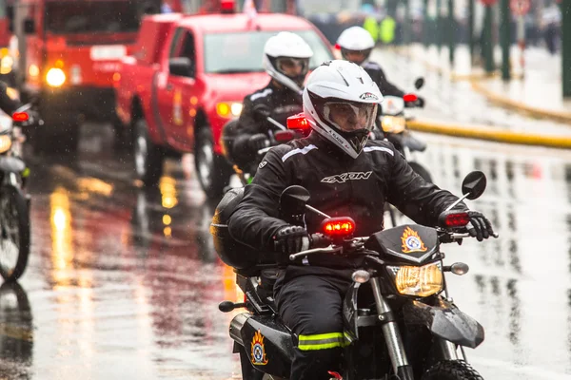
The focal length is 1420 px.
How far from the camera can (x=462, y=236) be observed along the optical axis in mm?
5625

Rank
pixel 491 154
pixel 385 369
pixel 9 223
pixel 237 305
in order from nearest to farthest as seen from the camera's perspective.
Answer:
pixel 385 369, pixel 237 305, pixel 9 223, pixel 491 154

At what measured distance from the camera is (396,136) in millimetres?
13070

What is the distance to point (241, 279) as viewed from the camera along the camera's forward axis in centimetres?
675

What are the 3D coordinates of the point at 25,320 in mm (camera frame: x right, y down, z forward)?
(-1706, 858, 9328)

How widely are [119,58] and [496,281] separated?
12.1m

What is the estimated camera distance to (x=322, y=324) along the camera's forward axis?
549 cm

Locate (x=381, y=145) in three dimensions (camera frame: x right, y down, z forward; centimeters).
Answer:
(41, -19, 610)

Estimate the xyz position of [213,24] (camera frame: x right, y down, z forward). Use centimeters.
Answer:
(-83, -192, 1647)

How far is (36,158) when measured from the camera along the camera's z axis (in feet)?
68.8

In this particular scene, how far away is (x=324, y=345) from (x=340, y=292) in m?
0.31

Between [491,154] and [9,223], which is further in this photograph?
[491,154]

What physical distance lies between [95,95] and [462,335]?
16681 mm

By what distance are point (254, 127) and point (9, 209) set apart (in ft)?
6.47

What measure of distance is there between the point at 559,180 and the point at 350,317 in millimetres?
11095

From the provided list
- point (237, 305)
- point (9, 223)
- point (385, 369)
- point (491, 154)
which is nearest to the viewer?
point (385, 369)

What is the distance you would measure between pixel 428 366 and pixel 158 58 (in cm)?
1253

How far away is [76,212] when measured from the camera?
14711 millimetres

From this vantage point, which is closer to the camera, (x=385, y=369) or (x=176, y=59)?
(x=385, y=369)

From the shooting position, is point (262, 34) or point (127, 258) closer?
point (127, 258)

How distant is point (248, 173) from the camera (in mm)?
10906

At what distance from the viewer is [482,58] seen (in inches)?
1735

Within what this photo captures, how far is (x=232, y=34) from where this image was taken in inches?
636
